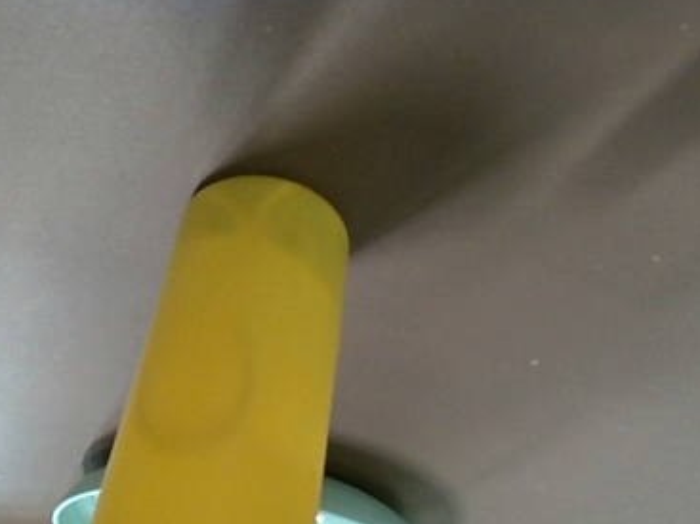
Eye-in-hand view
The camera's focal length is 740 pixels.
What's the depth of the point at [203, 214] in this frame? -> 18.7 centimetres
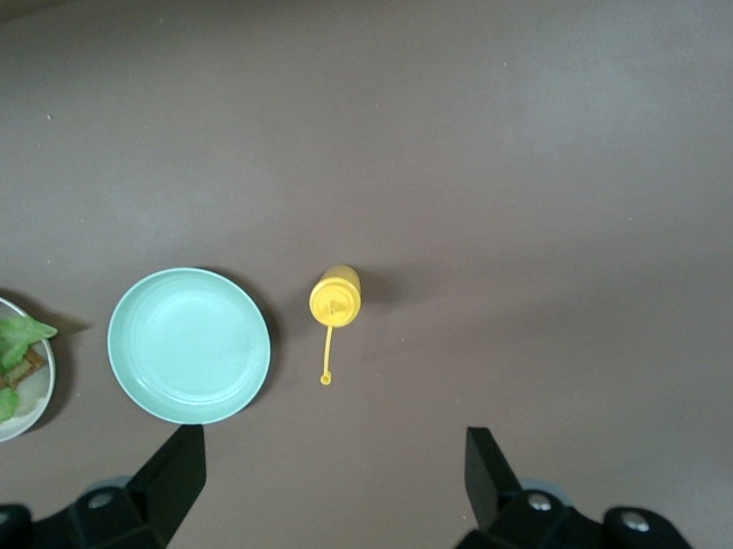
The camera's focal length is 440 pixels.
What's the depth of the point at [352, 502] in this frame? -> 59.6 centimetres
